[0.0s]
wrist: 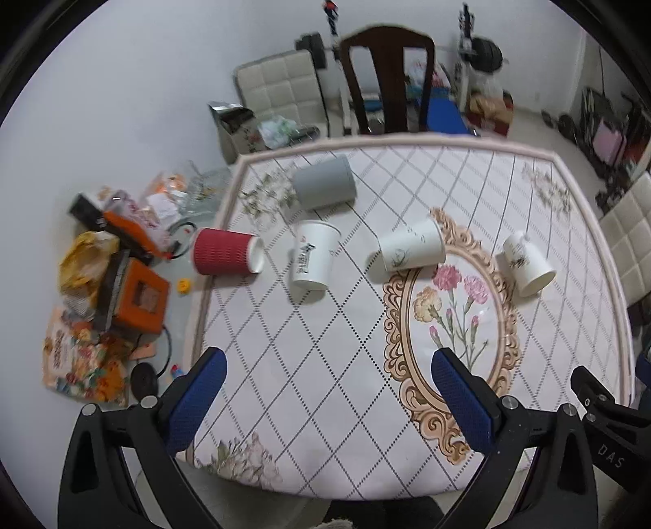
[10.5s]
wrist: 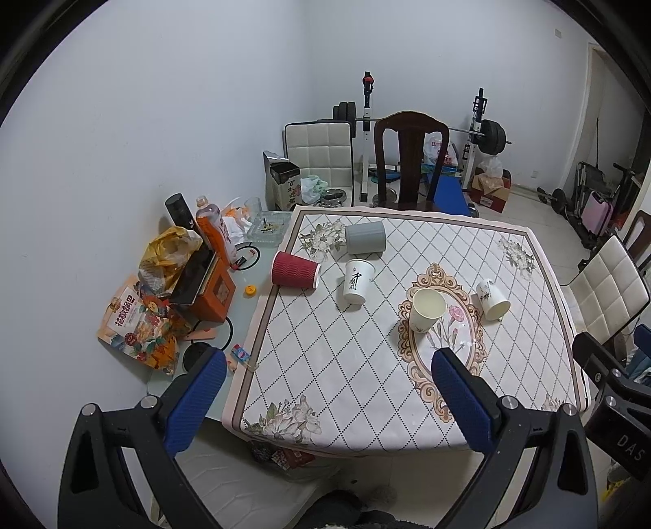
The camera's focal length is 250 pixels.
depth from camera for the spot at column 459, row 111 Roughly 171 centimeters from the viewpoint.
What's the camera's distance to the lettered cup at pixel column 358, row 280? The camera is 55 centimeters from the lettered cup at pixel column 358, row 280.
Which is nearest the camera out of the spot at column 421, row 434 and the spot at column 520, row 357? The spot at column 421, row 434, by the look of it.
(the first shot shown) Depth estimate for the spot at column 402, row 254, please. Roughly 33 centimeters.
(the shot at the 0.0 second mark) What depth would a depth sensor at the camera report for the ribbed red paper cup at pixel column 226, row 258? Its depth is about 37 centimeters.
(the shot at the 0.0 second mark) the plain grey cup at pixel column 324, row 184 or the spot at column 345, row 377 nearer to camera It looks like the spot at column 345, row 377 is nearer.
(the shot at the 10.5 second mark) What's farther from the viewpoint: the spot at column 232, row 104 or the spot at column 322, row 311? The spot at column 232, row 104 is farther.
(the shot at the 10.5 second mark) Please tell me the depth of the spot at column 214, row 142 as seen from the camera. Estimated at 70 centimeters.
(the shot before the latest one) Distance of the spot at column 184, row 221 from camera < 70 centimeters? Yes
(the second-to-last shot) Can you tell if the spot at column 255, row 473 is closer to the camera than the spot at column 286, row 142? Yes
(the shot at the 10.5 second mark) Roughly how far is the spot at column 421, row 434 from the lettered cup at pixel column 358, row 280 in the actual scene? Just about 35 centimeters.
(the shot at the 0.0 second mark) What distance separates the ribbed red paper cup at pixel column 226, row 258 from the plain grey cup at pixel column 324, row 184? They're about 20 centimeters apart.
